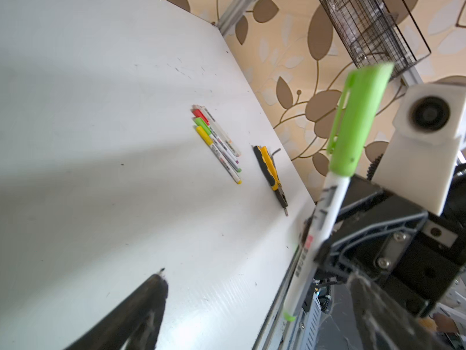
Suppose the green cap @ (x=367, y=80) is pushed on its left side, camera view. Does it slide toward the yellow pen cap @ (x=200, y=130)?
No.
If a background remover erased everything farther away than the nearer of the green cap @ (x=367, y=80) and the yellow pen cap @ (x=200, y=130), would the green cap @ (x=367, y=80) be erased?
No.
For a person standing opposite the camera and facing it, which side of the yellow pen cap @ (x=200, y=130) is the green cap @ (x=367, y=80) on from their point of view, right or left?
Left.
